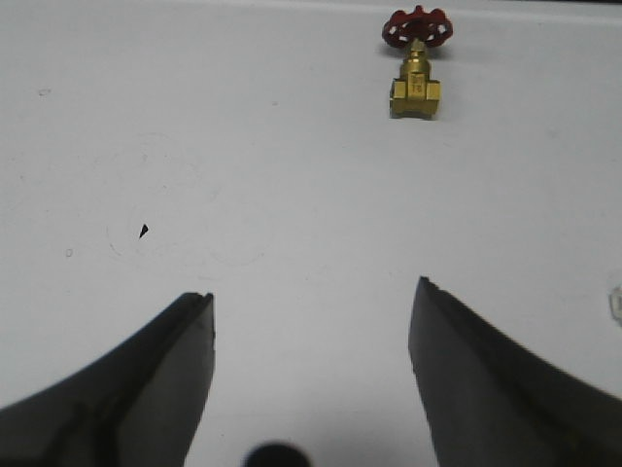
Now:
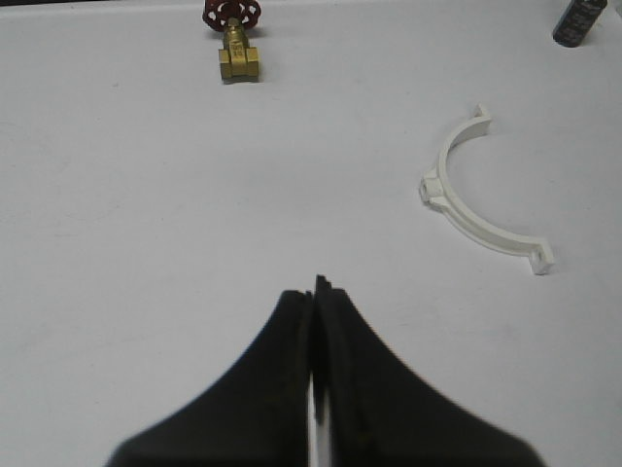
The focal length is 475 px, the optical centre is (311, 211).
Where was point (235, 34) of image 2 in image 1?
[417, 63]
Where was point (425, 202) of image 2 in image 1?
[615, 318]
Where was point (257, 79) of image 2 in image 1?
[431, 117]
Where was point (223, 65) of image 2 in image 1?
[397, 100]
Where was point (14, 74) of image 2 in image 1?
[175, 74]
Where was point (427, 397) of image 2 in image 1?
on the gripper
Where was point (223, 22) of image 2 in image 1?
[402, 38]
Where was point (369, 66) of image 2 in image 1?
[572, 116]
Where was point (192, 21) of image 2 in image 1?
[367, 29]
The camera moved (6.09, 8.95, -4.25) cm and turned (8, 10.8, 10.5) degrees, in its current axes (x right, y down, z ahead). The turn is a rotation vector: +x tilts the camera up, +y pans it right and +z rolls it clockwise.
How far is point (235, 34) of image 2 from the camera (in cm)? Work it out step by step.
In image 1: (417, 63)
Lens distortion: small
Without the rotation = (417, 63) rotated by (-8, -10.8, -10.5) degrees = (303, 127)
Shift in y = 127 - 34 = 93 px
Pixels from centre = 127 - 211 = -84 px
Depth = (focal length × move down - pixels from centre × move ahead) / shift = (475 × 8.95 - (-84) × (-4.25)) / 93 = (4251.25 - 357) / 93 = 3894.25 / 93 = 41.9 cm
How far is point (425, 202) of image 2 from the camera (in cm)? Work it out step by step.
In image 1: (615, 318)
Lens distortion: small
Without the rotation = (615, 318) rotated by (-8, -10.8, -10.5) degrees = (527, 329)
Shift in y = 329 - 202 = 127 px
Pixels from centre = 329 - 211 = 118 px
Depth = (focal length × move down - pixels from centre × move ahead) / shift = (475 × 8.95 - 118 × (-4.25)) / 127 = (4251.25 - (-501.5)) / 127 = 4752.75 / 127 = 37.4 cm
